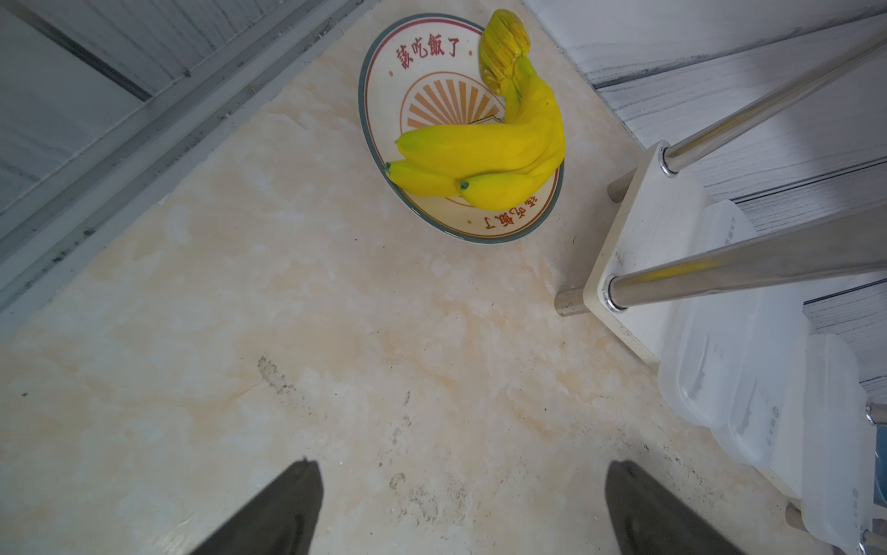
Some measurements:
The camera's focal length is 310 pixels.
Query: what's the side-to-side gap from the fingers to the round printed plate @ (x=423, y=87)
Result: 27 millimeters to the left.
Query: What is the forward (approach-axis) distance from the jaw tips to the round printed plate?
Result: 262 millimeters.
Query: From the wrist camera's point of view, how high or low is the round printed plate relative to the gripper's aim?
Result: 117 millimeters up.
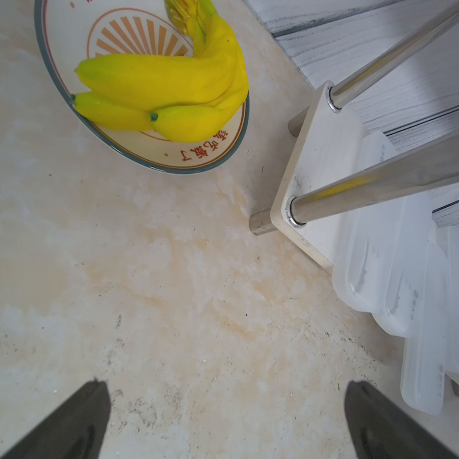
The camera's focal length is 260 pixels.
Query: what's the side-to-side gap from the fingers to the round printed plate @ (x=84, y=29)
Result: 115 millimeters to the left.
Query: What is the forward (approach-axis) distance from the jaw tips to the round printed plate?
Result: 211 millimeters.
Query: From the wrist camera's point of view, how high or low is the round printed plate relative to the gripper's aim?
Result: 141 millimeters up.
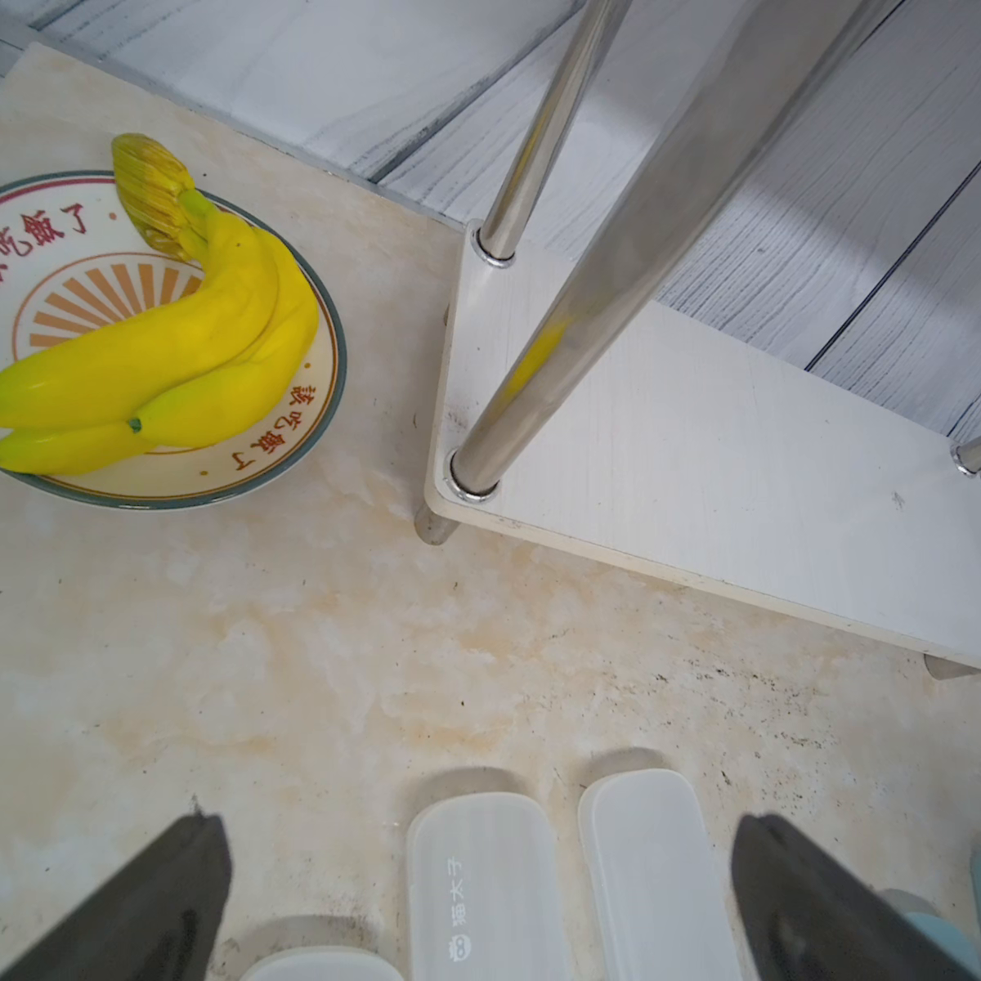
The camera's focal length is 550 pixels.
Query: what's the side-to-side gap from the fingers to the round printed plate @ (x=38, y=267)
Result: 222 millimeters to the left.
Query: What is the forward (approach-axis) distance from the jaw tips to the round printed plate?
Result: 249 millimeters.
Query: From the wrist camera's point of view, how high or low is the round printed plate relative to the gripper's aim?
Result: 69 millimeters up.
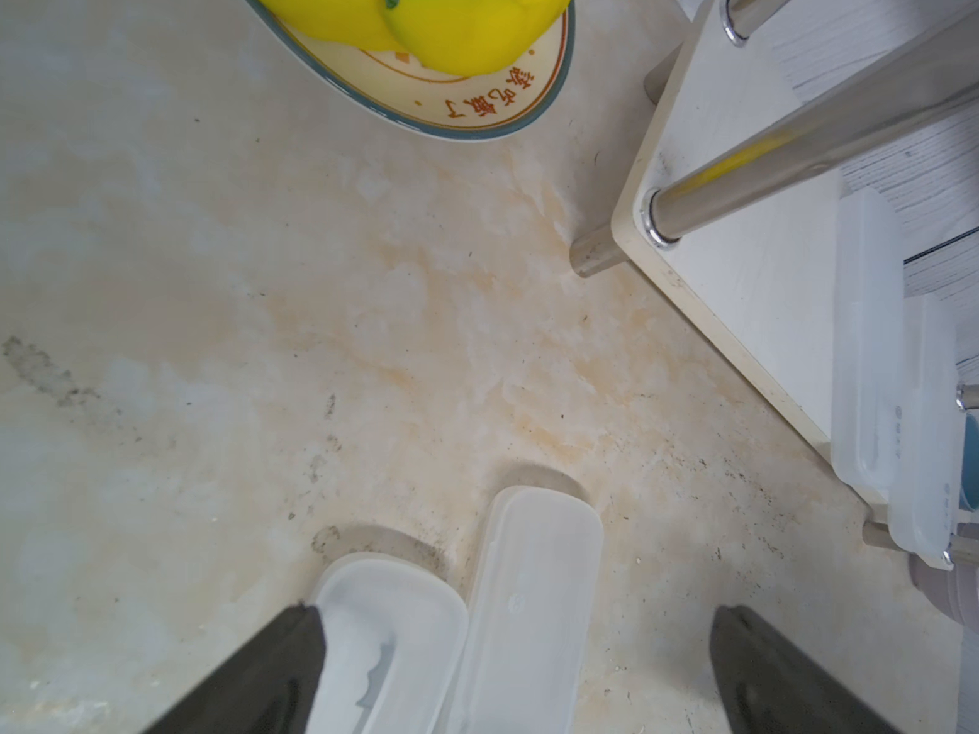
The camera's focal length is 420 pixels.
Query: what's the side-to-side gap from the fingers to the round printed plate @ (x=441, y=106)
Result: 32 millimeters to the left.
Query: What is the forward (approach-axis) distance from the jaw tips to the round printed plate?
Result: 192 millimeters.
Query: From the wrist camera's point of view, how high or low is the round printed plate relative to the gripper's aim?
Result: 107 millimeters up.
